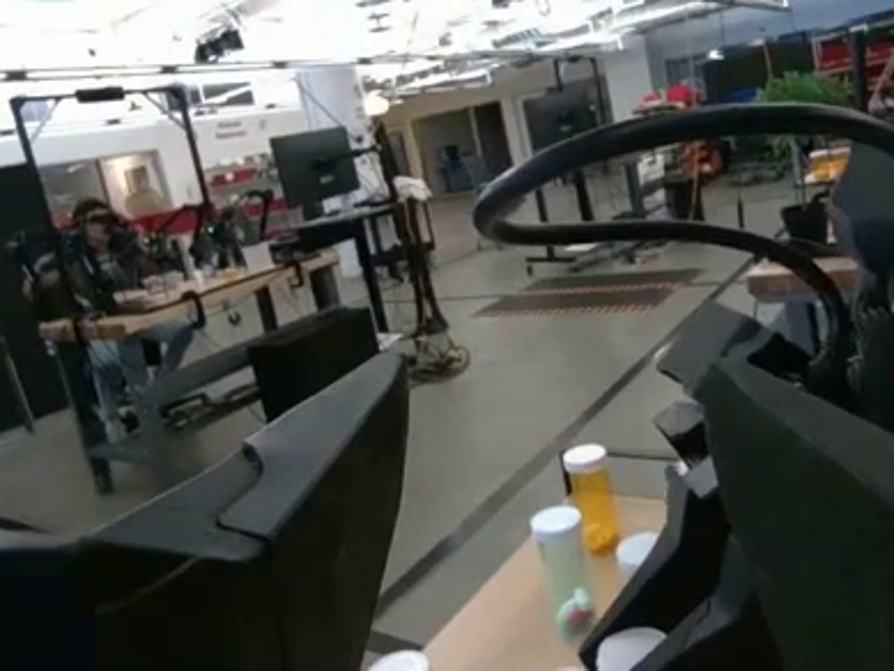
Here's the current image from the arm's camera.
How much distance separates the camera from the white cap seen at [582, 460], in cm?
Roughly 44.9 centimetres.

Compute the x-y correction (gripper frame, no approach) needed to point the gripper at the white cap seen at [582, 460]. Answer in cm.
Right 3.6 centimetres; down 20.9 centimetres.

